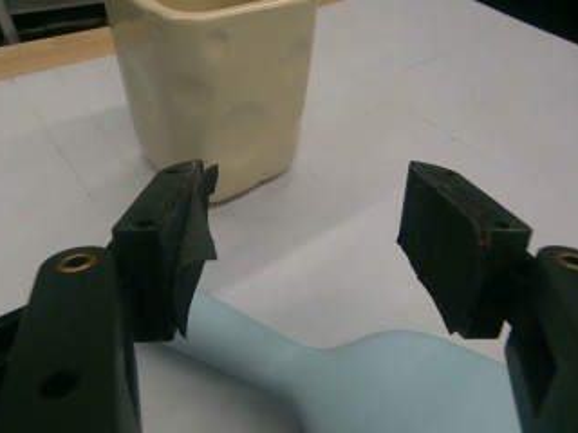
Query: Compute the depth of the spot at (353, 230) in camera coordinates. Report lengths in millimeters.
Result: 230 millimeters
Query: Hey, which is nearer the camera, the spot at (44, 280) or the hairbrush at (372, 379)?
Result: the spot at (44, 280)
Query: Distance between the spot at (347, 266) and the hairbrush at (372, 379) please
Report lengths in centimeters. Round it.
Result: 8 centimeters
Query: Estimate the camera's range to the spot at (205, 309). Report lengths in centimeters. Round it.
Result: 16 centimeters
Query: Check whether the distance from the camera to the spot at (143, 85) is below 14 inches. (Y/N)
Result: Y
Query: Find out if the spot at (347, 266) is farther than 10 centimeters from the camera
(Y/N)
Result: Y
